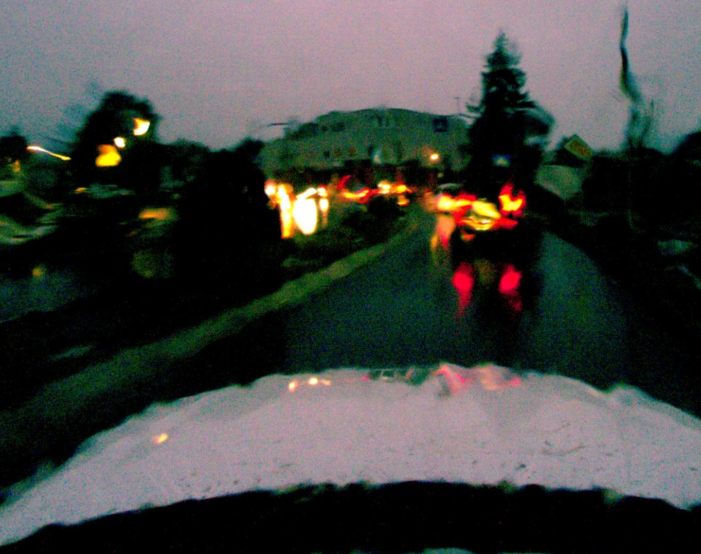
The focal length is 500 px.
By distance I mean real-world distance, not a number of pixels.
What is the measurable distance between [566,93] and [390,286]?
17153 millimetres

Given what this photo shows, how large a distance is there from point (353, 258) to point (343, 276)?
106 centimetres

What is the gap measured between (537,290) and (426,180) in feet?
195

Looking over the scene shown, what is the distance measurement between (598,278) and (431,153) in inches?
2334

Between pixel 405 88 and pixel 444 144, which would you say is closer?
pixel 405 88

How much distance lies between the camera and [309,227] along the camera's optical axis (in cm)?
1180

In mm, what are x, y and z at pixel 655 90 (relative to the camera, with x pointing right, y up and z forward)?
(9216, 5424, 13495)

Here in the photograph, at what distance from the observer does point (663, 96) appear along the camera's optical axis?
1342 centimetres

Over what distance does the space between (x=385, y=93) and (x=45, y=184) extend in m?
17.8

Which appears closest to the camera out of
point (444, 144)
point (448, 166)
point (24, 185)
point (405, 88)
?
point (405, 88)

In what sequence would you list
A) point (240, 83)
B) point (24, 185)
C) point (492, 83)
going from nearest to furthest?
1. point (240, 83)
2. point (24, 185)
3. point (492, 83)

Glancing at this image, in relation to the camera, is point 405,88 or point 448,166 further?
point 448,166

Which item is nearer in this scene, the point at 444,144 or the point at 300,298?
the point at 300,298

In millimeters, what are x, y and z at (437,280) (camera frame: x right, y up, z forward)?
(1415, -59, 7958)

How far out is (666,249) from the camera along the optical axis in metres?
8.83

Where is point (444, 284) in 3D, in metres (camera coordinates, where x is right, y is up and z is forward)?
(1.49, -0.11, 7.81)

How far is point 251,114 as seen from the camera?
33.9m

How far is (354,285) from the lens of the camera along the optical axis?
7.93 m

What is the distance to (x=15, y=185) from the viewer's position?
1383 inches

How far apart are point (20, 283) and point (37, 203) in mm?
2001

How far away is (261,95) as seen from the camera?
33.5m

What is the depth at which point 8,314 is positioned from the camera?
4116mm

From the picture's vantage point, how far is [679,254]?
8.61 m
